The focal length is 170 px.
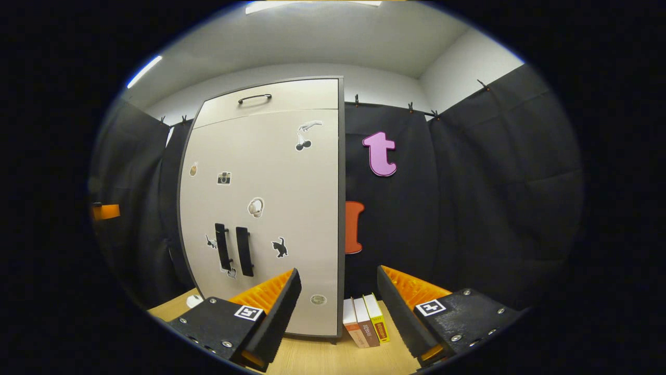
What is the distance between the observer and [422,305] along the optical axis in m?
0.062

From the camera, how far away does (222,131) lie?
15.59 inches

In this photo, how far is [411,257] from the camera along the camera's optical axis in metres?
0.817

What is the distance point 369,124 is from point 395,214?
644mm

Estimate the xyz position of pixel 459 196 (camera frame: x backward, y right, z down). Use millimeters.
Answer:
(-741, 711, 31)

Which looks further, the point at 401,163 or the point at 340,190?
the point at 401,163

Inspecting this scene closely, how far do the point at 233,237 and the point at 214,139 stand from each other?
342 mm

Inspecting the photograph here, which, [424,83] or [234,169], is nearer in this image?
[234,169]

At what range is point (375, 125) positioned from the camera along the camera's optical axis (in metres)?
0.947

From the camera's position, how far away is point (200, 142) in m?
0.389

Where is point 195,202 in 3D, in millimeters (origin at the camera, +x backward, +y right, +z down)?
(-359, -408, 35)

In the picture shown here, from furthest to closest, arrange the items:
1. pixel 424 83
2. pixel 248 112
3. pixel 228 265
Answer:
pixel 424 83 → pixel 248 112 → pixel 228 265

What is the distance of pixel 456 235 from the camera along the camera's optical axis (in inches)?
28.31

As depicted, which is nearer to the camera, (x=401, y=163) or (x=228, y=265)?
(x=228, y=265)

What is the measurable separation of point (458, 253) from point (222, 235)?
1064mm

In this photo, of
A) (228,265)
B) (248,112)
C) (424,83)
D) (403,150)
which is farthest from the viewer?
(424,83)

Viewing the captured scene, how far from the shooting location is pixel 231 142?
1.283 feet

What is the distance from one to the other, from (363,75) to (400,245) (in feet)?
6.563

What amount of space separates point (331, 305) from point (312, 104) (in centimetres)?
67.4

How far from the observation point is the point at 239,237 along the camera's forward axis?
12.86 inches

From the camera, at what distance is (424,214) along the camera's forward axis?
2.796ft

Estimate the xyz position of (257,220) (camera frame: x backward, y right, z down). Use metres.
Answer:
(-0.371, -0.188, 0.080)

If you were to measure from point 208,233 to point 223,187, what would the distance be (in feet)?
0.520
